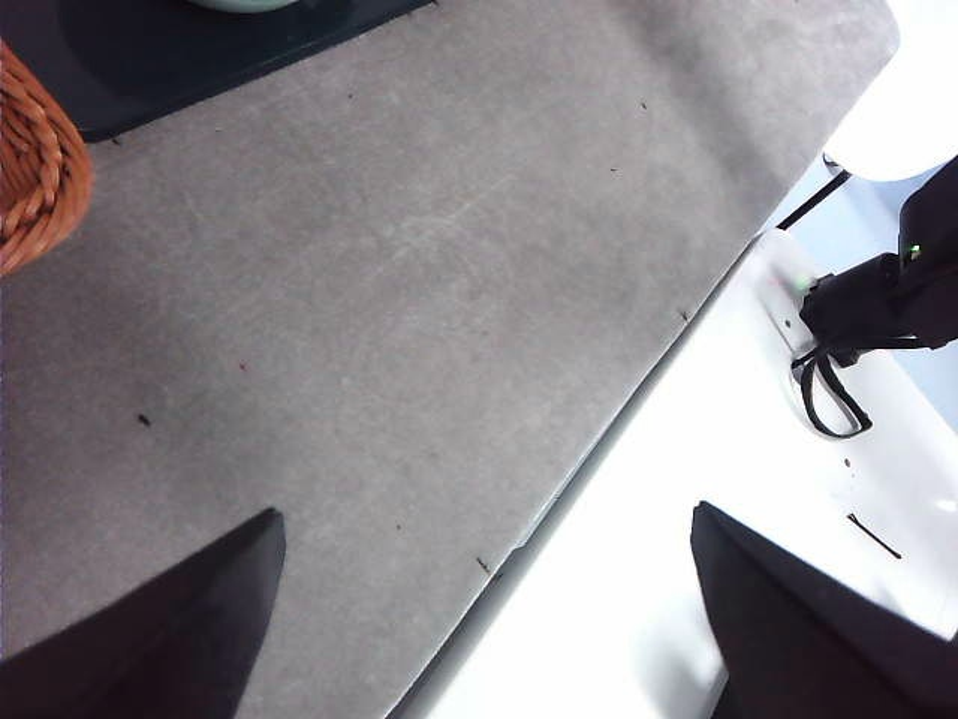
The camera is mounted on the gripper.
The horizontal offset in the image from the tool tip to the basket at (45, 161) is 14.2 cm to the left.
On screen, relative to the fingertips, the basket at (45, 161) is higher.
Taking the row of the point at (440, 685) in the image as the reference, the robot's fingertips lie above it.
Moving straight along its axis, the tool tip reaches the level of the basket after 12.0 cm.
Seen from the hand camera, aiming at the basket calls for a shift up.
